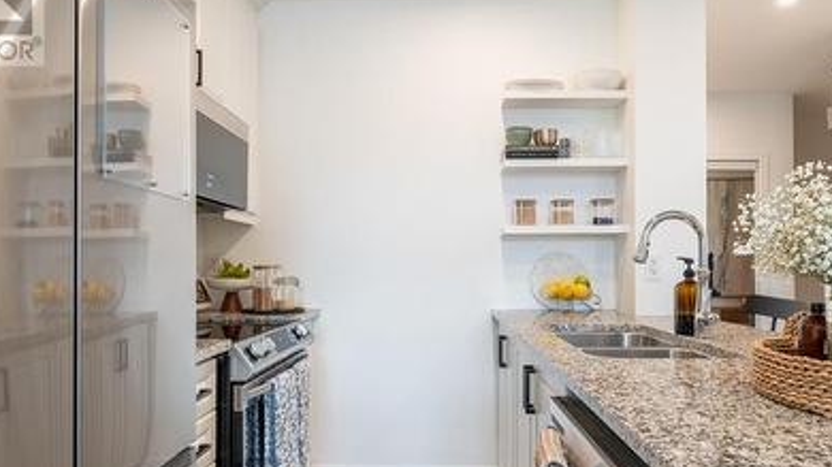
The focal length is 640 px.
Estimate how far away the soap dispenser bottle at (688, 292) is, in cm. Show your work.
Edges: (686, 258), (686, 336)
Actual size ≈ 27.2 cm
Size in pixels = 336 − 258 = 78 px
Distance from the camera = focal length × actual size / size in pixels = 640 × 27.2 / 78 = 223.2 cm
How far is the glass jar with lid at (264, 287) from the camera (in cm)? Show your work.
Edges: (265, 263), (265, 311)
Actual size ≈ 24.2 cm
Size in pixels = 311 − 263 = 48 px
Distance from the camera = focal length × actual size / size in pixels = 640 × 24.2 / 48 = 322.7 cm
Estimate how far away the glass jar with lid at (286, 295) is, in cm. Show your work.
Edges: (288, 275), (288, 311)
Actual size ≈ 18.3 cm
Size in pixels = 311 − 275 = 36 px
Distance from the camera = focal length × actual size / size in pixels = 640 × 18.3 / 36 = 325.3 cm
